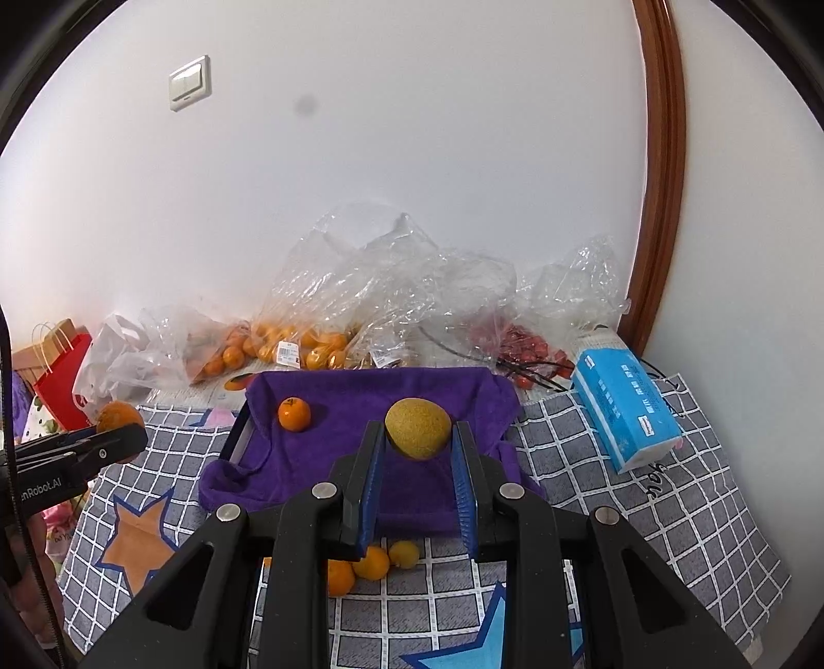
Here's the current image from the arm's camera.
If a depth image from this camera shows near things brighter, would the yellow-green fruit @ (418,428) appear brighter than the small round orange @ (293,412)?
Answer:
yes
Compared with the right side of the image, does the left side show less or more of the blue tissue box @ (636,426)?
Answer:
less
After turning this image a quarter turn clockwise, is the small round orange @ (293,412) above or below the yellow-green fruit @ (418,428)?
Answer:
above
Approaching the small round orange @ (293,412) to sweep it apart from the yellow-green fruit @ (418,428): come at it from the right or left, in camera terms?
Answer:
right
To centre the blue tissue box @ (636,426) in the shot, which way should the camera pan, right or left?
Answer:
right
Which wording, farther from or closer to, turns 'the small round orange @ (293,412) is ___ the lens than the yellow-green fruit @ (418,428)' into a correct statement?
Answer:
farther from
